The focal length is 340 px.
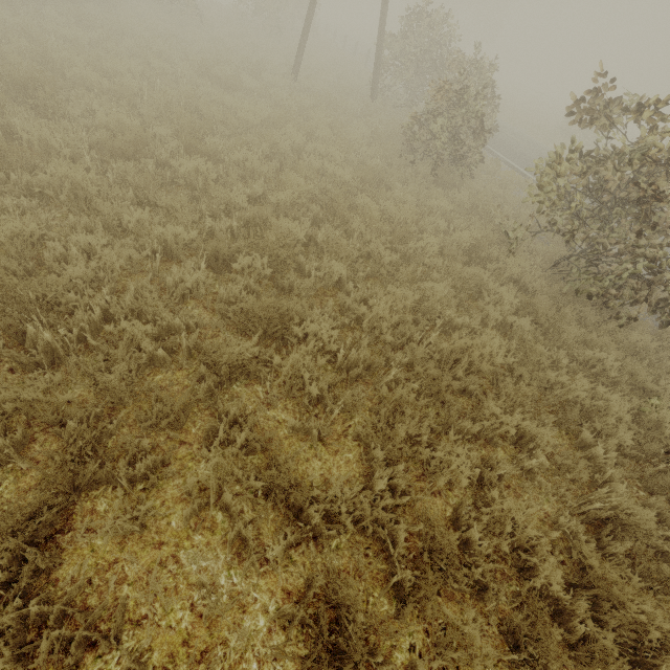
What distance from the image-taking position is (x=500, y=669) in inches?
102

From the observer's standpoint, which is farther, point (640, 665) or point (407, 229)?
point (407, 229)

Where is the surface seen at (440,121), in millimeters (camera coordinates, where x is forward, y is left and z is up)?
(8617, -2706, 5480)

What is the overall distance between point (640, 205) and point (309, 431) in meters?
5.64

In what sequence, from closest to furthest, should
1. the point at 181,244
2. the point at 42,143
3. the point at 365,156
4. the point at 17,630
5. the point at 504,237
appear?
the point at 17,630, the point at 181,244, the point at 42,143, the point at 504,237, the point at 365,156

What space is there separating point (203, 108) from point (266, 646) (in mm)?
9460

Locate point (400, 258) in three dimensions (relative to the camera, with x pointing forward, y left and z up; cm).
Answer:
(623, -122, 143)

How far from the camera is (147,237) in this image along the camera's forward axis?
4.55 m

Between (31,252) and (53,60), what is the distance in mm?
6900

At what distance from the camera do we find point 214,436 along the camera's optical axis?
3020mm

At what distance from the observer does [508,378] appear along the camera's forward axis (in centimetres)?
420

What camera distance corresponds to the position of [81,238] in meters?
4.15

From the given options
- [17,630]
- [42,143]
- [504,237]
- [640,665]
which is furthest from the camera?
[504,237]

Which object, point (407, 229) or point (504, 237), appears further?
point (504, 237)

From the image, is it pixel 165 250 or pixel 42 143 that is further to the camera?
pixel 42 143

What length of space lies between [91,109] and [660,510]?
11.5 meters

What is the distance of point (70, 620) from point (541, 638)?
329 cm

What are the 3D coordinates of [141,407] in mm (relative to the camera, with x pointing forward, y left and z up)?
(3223, 1858, -700)

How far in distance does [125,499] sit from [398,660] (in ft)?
7.90

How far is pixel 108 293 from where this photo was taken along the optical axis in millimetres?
3676

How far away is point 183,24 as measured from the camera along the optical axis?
1544 centimetres

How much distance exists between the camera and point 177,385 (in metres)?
3.48

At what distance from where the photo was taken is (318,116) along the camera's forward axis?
9.84m
